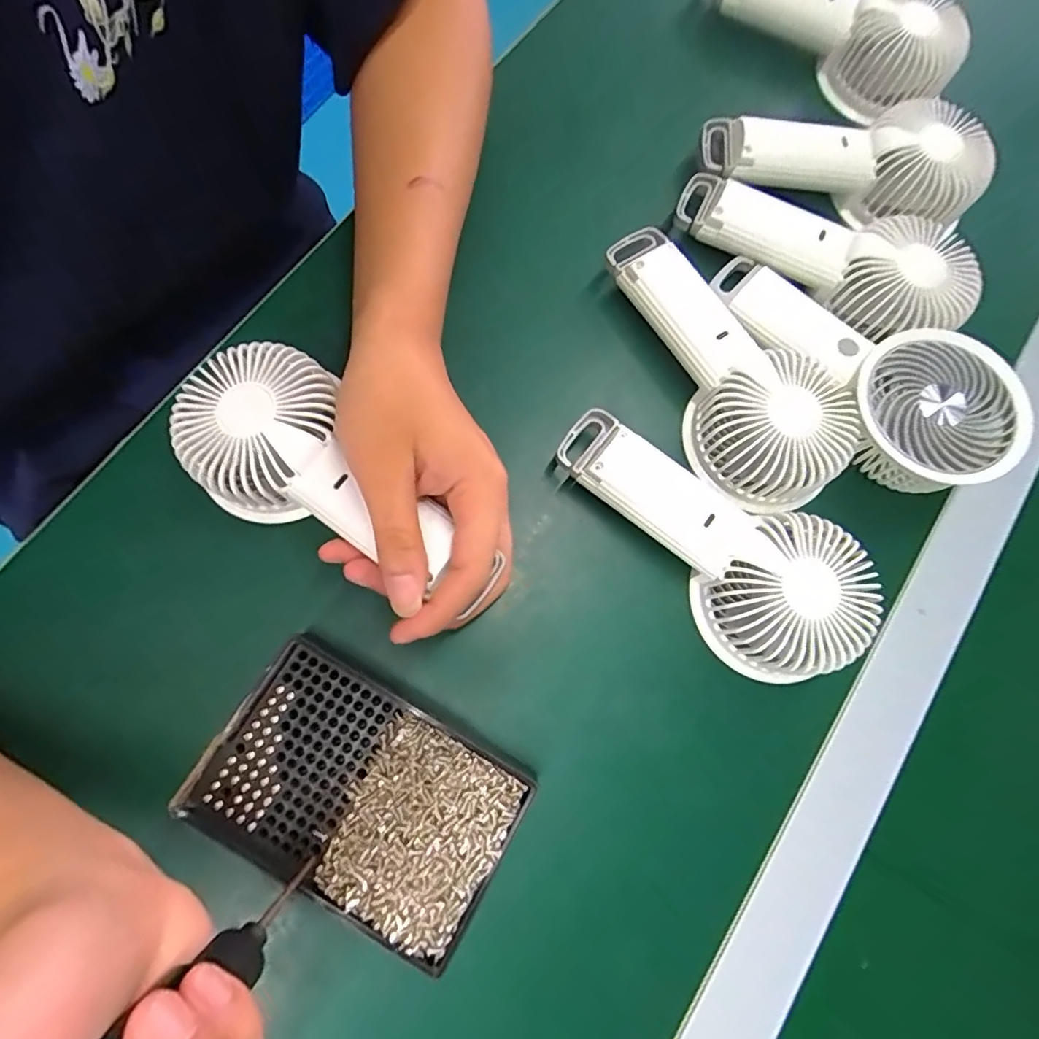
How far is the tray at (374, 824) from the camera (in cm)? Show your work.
Endpoints: (230, 718), (490, 878)
Real size ≈ 13.8 cm
Size in the image = sqrt((490 - 230)^2 + (878 - 718)^2) = 305 px
Focal length ≈ 540 px
Depth = focal length * real size / size in the image = 540 * 13.8 / 305 = 24.4 cm
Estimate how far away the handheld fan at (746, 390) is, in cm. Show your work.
Endpoints: (607, 251), (853, 457)
Real size ≈ 18.5 cm
Size in the image = sqrt((853 - 607)^2 + (457 - 251)^2) = 321 px
Depth = focal length * real size / size in the image = 540 * 18.5 / 321 = 31.1 cm
